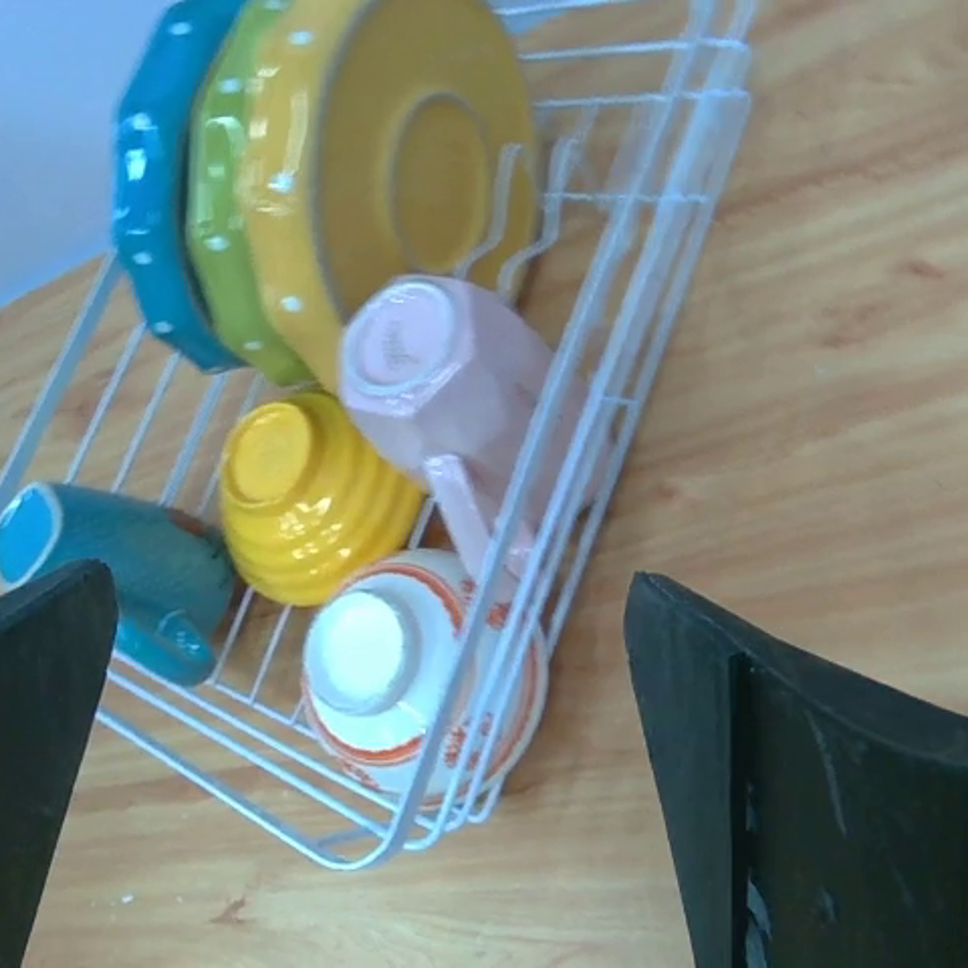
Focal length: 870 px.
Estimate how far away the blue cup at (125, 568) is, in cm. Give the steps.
Actual size ≈ 12.2 cm
Endpoints: (8, 504), (222, 622)
Size in pixels = √((222 - 8)² + (622 - 504)²) = 244 px
Distance = focal length · actual size / size in pixels = 870 · 12.2 / 244 = 43.5 cm
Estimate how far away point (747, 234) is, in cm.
41.5
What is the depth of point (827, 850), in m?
0.078
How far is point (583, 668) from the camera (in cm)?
38.0
